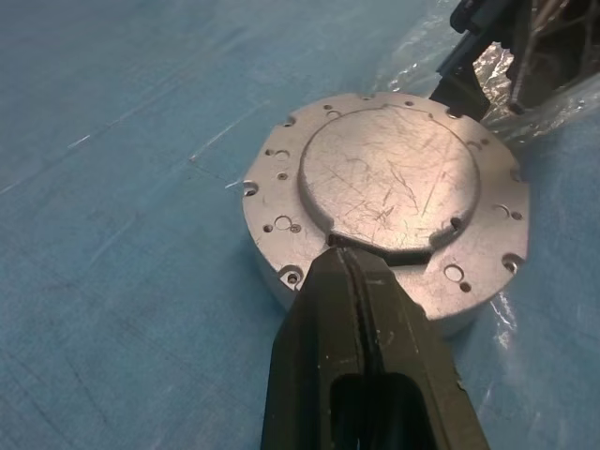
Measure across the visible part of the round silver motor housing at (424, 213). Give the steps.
Real size ~ 9.4 cm
Edge pixels: (244, 182), (527, 232)
Apparent size = sqrt((527 - 244)**2 + (232 - 182)**2) = 287 px
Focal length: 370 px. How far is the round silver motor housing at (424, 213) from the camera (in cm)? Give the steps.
Distance = focal length * real size / apparent size = 370 * 9.4 / 287 = 12.1 cm
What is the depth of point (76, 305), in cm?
13.8
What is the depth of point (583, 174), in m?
0.183
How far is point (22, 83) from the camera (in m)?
0.232
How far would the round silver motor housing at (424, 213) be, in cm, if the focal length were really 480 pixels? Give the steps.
Distance = focal length * real size / apparent size = 480 * 9.4 / 287 = 15.7 cm
